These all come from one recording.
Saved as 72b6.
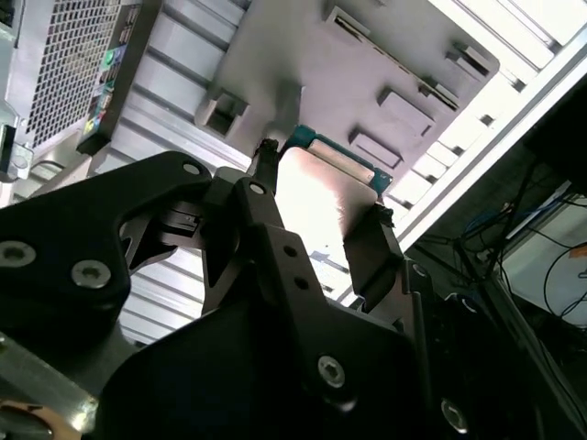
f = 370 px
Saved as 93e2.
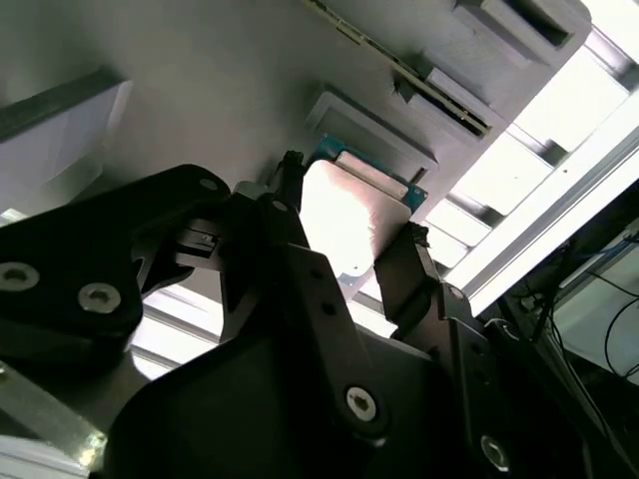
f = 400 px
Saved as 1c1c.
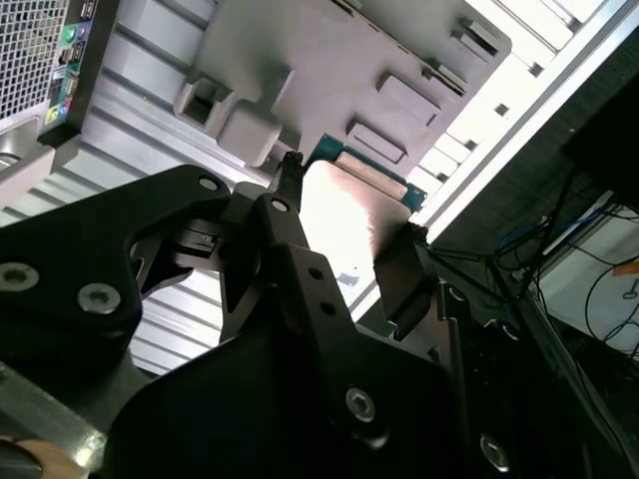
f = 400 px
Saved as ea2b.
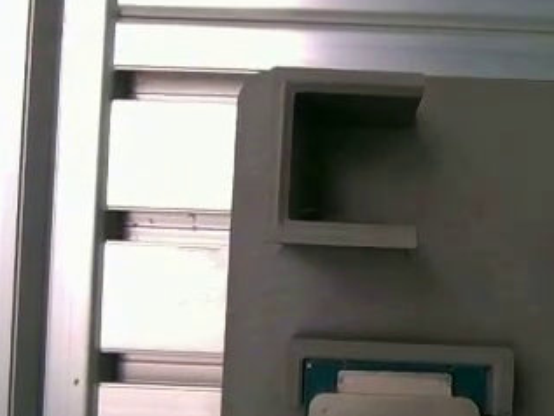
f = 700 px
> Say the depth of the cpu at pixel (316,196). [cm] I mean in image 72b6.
15.3
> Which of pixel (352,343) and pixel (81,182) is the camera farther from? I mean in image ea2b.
pixel (81,182)
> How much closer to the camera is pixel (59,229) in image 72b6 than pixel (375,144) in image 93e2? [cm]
9.3
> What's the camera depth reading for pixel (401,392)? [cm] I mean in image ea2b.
17.0
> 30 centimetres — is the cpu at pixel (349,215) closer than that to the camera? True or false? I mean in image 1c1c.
true
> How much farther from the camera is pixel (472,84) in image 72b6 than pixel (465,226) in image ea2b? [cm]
15.3
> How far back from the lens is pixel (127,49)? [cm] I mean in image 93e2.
15.4
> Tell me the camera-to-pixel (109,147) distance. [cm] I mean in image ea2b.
20.4
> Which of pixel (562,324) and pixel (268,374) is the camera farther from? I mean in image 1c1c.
pixel (562,324)
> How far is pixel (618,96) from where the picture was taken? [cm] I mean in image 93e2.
16.5
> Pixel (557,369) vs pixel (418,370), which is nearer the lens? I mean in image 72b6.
pixel (418,370)
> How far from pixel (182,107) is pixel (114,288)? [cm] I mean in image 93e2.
12.0
